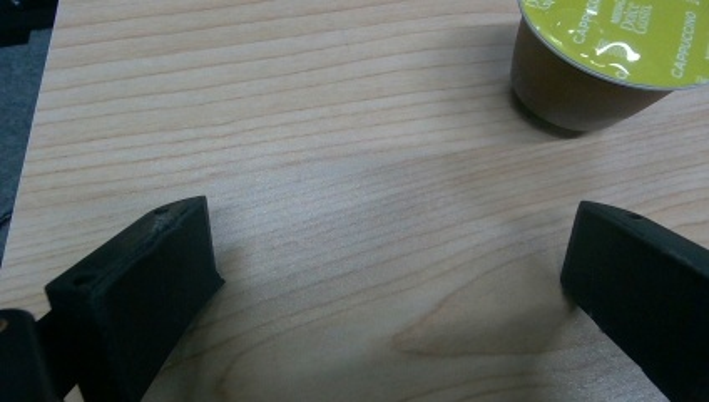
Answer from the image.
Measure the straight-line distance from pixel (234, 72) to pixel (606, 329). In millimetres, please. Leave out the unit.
130

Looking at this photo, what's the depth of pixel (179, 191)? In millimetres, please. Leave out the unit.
108

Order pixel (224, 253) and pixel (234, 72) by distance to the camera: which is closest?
pixel (224, 253)

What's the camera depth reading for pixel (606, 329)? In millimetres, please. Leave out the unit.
74

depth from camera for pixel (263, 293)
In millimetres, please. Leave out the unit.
96

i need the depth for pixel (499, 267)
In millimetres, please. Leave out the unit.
98

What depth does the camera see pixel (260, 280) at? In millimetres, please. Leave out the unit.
97

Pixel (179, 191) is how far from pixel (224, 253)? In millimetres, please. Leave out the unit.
25

